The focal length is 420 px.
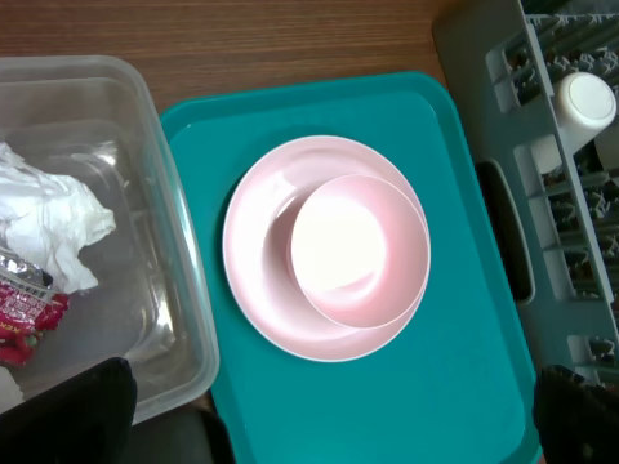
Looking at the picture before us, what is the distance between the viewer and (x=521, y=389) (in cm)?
41.7

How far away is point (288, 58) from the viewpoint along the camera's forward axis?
14.96 inches

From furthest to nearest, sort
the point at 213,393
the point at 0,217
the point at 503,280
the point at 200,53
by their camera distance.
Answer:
the point at 503,280, the point at 200,53, the point at 213,393, the point at 0,217

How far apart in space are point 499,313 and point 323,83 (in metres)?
0.29

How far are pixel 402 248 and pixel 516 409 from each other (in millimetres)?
217

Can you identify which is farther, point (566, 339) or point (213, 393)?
point (566, 339)

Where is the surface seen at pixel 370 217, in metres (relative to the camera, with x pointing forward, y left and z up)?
(0.375, -0.056, 0.013)

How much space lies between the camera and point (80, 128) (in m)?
0.29

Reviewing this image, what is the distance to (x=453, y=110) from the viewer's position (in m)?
0.42

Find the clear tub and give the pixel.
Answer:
(174, 284)

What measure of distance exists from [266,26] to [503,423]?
444 mm

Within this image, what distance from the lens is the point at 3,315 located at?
0.803ft

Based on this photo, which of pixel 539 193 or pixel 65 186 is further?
pixel 539 193

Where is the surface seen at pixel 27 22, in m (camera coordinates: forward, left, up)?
(0.311, 0.200, 0.150)

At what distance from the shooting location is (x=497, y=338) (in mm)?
417

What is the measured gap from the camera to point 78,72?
0.23 metres

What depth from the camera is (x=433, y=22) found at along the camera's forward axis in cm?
44.9

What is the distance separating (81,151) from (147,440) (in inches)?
8.11
